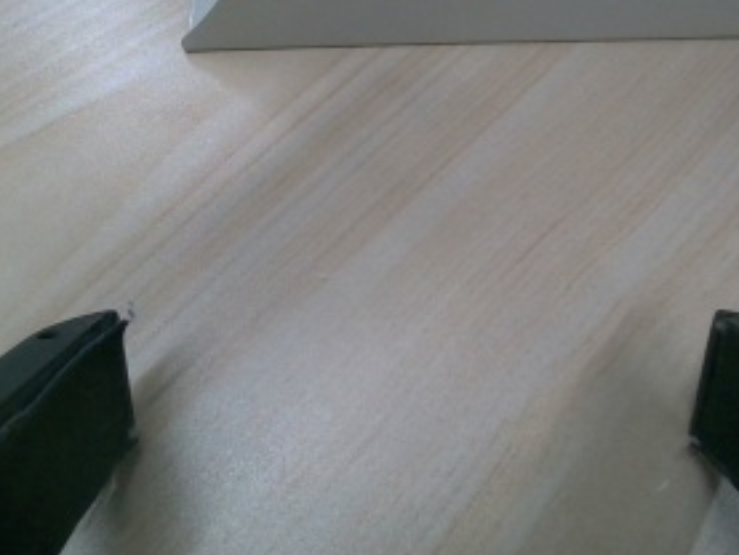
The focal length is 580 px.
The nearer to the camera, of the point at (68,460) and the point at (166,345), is the point at (68,460).
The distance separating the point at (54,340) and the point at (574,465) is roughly 8cm.
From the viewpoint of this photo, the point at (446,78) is 14cm away.
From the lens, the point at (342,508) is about 9cm away.
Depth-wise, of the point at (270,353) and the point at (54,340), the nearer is the point at (54,340).
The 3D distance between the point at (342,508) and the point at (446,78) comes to 10cm.
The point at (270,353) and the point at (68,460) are 4cm apart.
